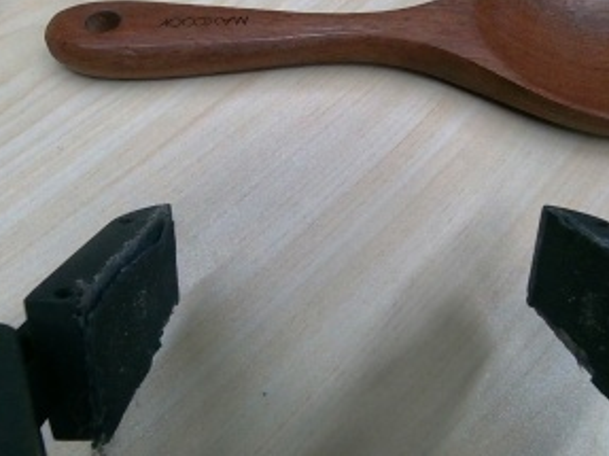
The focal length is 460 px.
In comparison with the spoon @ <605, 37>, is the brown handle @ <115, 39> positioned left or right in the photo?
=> left
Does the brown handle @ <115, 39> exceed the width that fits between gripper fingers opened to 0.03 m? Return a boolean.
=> false
